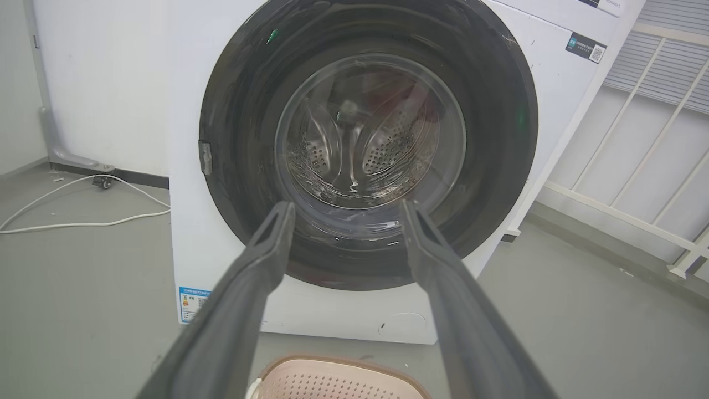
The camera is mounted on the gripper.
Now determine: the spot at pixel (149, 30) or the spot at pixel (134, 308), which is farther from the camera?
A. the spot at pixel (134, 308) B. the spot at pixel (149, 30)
B
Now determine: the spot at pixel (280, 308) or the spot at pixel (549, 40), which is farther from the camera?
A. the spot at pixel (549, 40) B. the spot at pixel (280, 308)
B
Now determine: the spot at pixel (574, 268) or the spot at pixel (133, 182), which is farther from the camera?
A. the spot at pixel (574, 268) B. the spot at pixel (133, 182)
A
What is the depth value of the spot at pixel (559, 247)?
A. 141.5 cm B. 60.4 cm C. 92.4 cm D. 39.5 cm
A
